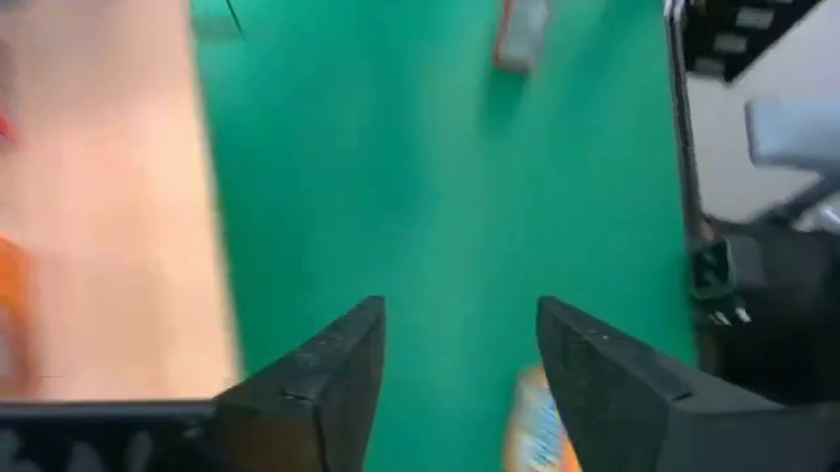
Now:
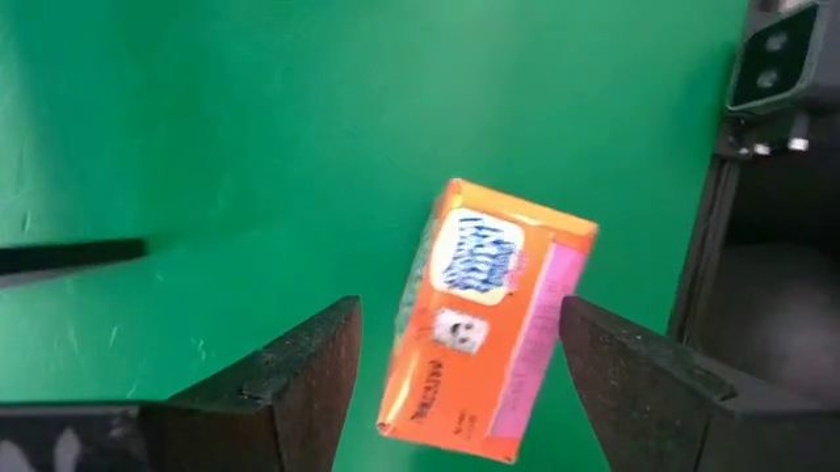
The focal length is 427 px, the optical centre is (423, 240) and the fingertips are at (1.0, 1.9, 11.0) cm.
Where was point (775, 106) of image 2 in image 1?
[721, 294]
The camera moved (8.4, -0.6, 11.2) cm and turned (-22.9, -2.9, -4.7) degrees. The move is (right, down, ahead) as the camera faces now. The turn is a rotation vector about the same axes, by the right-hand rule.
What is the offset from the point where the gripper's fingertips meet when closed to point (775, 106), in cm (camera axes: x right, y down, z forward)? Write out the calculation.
Same point in image 1: (721, 294)
Lens distortion: small
Without the rotation = (721, 294) rotated by (22.9, 2.9, 4.7) degrees = (762, 146)
Disparity in y = 146 - 106 = 40 px
Pixels from centre = 146 - 240 = -94 px
Depth = (focal length * move down - pixels from centre * move ahead) / disparity = (427 * (-0.6) - (-94) * 11.2) / 40 = (-256.2 - (-1052.8)) / 40 = 796.6 / 40 = 19.9 cm
Right of the camera: about 16.6 cm
Down from the camera: about -6.3 cm
From the fingertips = (right, down, depth) - fingertips = (16.6, -6.3, 19.9) - (1.0, 1.9, 11.0) = (15.6, -8.2, 8.9) cm
Is that point where the fingertips would close? no
